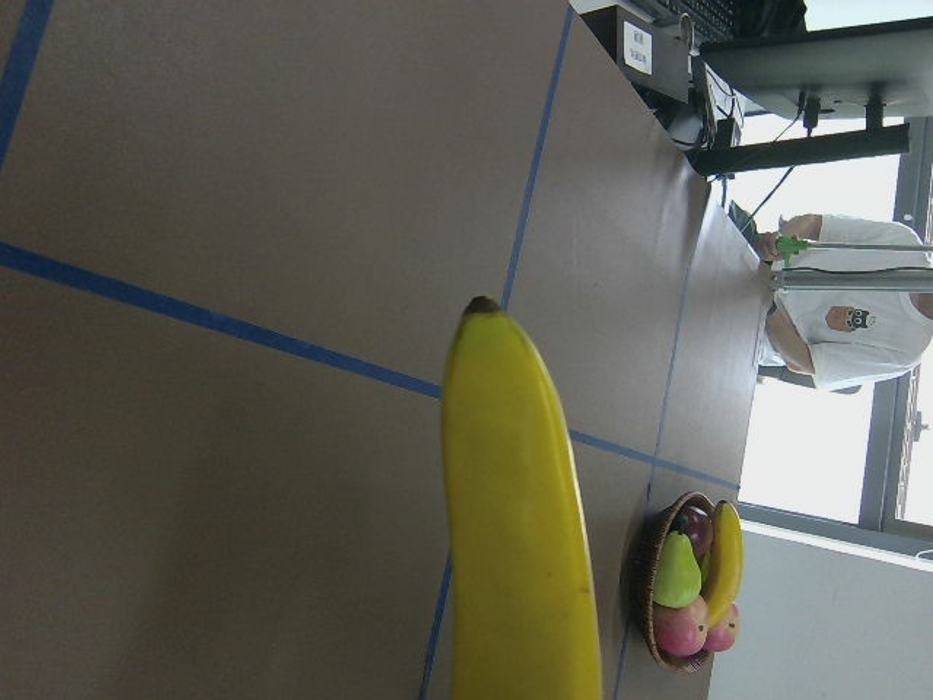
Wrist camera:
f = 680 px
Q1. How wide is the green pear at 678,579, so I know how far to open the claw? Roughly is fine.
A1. roughly 53 mm

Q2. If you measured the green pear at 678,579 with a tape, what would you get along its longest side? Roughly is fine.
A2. roughly 90 mm

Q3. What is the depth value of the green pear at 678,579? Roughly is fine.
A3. roughly 829 mm

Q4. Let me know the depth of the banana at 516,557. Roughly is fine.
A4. roughly 160 mm

